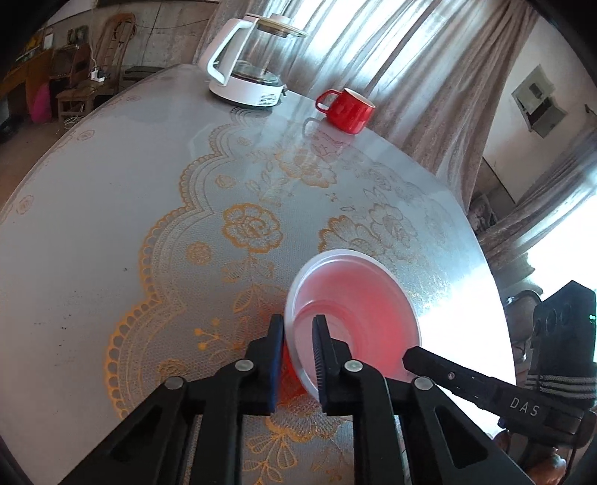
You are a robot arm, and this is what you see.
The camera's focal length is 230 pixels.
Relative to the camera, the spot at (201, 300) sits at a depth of 15.9 cm.
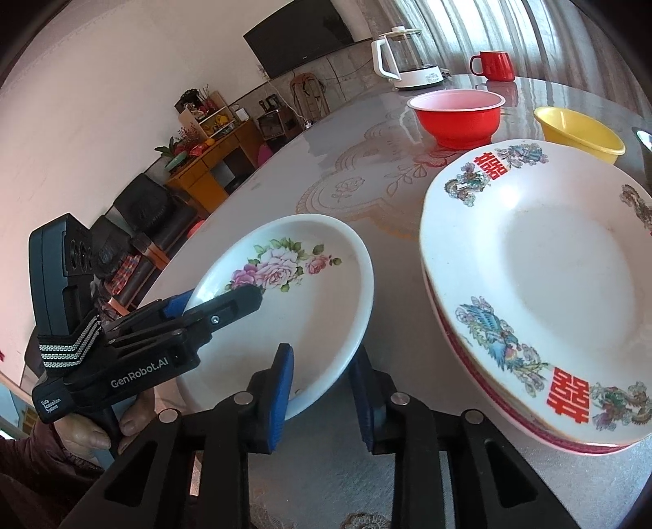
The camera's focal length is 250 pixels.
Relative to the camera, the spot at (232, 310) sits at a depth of 14.6 cm.
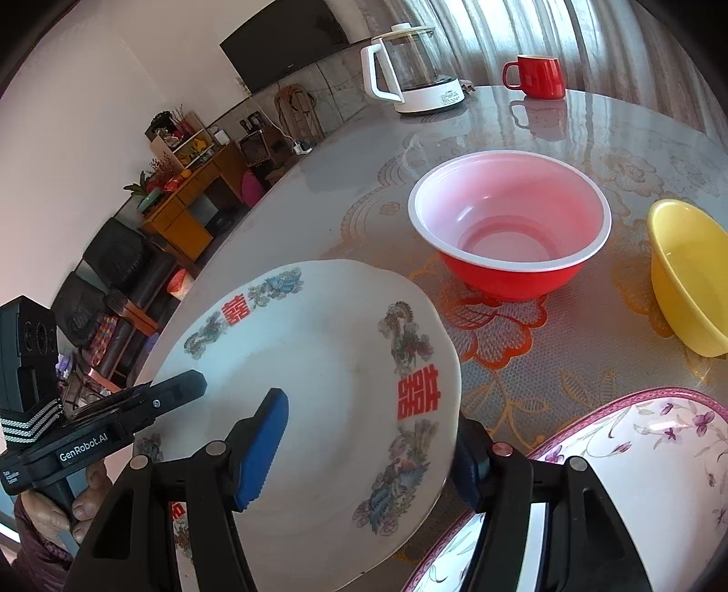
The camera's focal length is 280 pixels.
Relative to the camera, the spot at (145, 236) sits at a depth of 190.9 cm.
